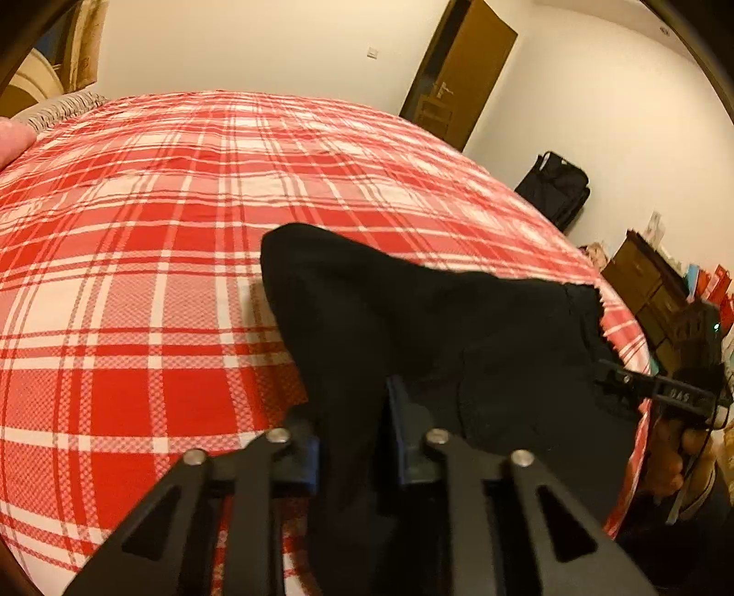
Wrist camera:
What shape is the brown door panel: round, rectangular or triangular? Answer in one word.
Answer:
Rectangular
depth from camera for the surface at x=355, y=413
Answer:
10.3 centimetres.
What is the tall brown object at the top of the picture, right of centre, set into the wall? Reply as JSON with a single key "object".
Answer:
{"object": "door"}
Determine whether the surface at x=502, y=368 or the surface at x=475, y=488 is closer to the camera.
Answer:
The surface at x=475, y=488.
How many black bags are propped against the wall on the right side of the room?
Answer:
There is one black bag against the wall.
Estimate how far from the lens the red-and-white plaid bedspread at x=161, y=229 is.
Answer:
15.9 centimetres.
